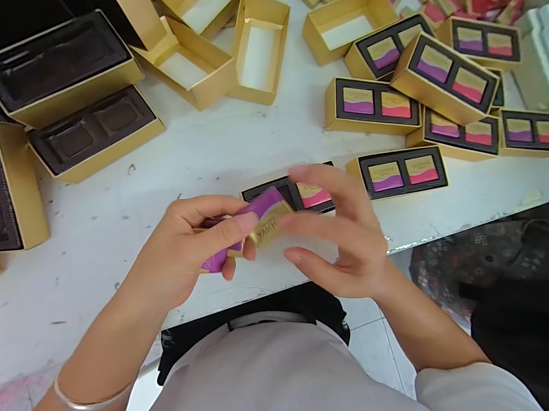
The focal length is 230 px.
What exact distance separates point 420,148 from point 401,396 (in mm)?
272

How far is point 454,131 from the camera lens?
0.302m

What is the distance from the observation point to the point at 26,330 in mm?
235

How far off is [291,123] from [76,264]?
0.294m

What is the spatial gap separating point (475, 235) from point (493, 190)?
26.6 cm

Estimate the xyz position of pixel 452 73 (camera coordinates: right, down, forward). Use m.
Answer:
(0.211, -0.158, 0.278)

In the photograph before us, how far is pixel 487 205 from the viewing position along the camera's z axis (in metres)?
0.337

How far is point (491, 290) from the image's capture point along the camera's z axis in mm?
478

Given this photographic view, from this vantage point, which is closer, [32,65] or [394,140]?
[32,65]

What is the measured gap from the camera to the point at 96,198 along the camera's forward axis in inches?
10.09

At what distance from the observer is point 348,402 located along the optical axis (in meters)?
0.202

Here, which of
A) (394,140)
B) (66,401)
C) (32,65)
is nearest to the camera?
(66,401)

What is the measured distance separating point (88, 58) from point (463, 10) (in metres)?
0.512

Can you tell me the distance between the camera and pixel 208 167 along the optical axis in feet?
0.927

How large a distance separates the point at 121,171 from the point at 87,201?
0.153ft

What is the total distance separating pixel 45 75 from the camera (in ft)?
0.693

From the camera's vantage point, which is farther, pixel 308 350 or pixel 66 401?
pixel 308 350

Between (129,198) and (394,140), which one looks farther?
(394,140)

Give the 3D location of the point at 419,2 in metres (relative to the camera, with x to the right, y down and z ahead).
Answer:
(0.215, -0.304, 0.348)

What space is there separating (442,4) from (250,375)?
0.566 metres

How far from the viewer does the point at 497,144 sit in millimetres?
314

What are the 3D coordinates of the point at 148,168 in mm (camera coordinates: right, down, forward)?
(-146, -43, 271)

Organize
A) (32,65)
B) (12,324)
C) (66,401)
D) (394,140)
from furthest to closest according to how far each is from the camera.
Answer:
(394,140) → (12,324) → (32,65) → (66,401)
